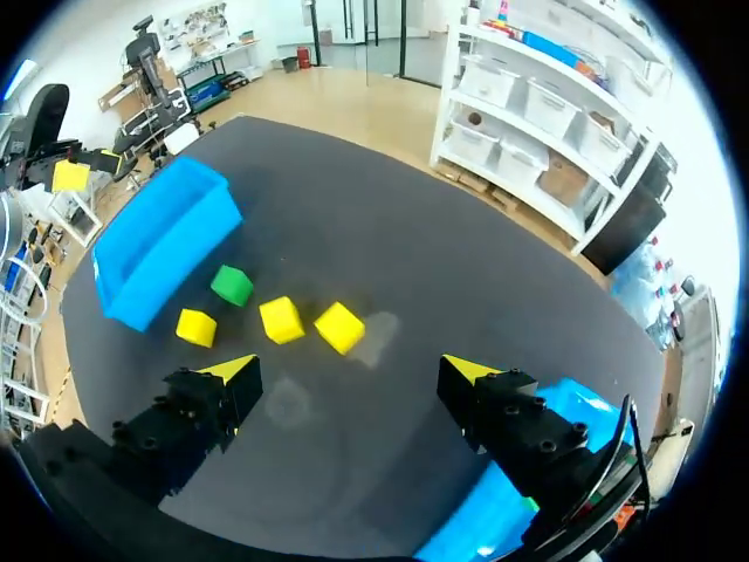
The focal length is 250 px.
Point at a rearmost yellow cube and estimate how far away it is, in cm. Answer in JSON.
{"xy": [341, 327], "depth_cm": 20.5}
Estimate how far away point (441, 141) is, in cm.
126.9
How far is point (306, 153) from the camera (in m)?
0.378
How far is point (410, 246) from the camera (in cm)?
27.7
